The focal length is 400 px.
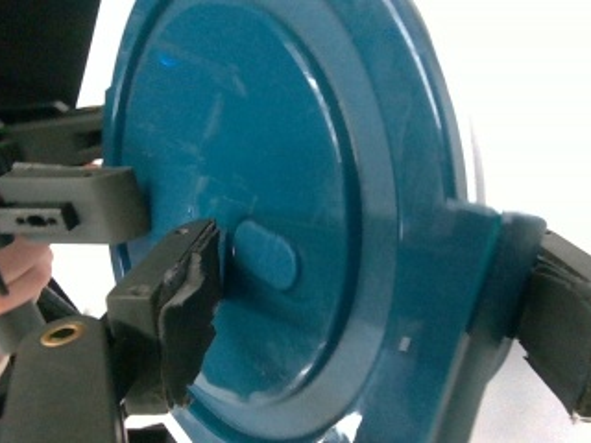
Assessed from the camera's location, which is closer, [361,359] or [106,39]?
[361,359]

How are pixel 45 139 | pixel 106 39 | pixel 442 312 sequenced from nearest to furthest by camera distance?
pixel 442 312 → pixel 45 139 → pixel 106 39

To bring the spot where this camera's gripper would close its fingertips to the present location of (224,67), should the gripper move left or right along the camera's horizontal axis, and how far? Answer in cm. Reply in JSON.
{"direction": "left", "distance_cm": 3.1}

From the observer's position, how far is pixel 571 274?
0.068 m

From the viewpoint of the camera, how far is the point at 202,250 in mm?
87

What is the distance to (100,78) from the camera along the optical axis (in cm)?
40.2

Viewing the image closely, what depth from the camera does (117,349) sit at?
0.226 feet

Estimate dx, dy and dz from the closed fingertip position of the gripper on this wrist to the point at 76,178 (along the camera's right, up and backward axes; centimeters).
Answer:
(-7.9, 1.9, -0.8)

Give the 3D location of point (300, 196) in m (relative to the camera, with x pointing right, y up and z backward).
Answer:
(0.001, 0.005, -0.078)

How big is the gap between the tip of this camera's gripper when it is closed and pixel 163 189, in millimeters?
59

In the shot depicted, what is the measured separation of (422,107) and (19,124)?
190 millimetres

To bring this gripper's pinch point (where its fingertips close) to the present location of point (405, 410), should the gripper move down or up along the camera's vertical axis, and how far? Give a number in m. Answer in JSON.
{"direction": "down", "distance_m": 0.025}

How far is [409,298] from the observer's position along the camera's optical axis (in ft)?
0.207

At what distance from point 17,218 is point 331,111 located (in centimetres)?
10.8

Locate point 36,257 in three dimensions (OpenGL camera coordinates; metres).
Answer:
(-0.130, -0.018, -0.209)

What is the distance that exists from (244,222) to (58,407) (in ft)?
0.157

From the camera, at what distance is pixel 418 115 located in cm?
5.9

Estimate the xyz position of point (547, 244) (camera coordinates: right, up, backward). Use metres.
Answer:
(0.051, -0.005, -0.078)

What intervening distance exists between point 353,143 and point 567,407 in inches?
2.37

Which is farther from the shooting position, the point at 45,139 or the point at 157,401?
the point at 45,139

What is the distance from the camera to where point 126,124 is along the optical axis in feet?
0.445

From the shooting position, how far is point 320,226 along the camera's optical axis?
75 millimetres

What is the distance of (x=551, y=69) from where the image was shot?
0.122 meters

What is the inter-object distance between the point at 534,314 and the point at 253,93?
0.233 feet

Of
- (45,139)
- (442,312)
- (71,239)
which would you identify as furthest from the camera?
(45,139)

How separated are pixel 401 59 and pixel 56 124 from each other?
170mm

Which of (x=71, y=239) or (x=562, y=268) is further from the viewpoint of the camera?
(x=71, y=239)
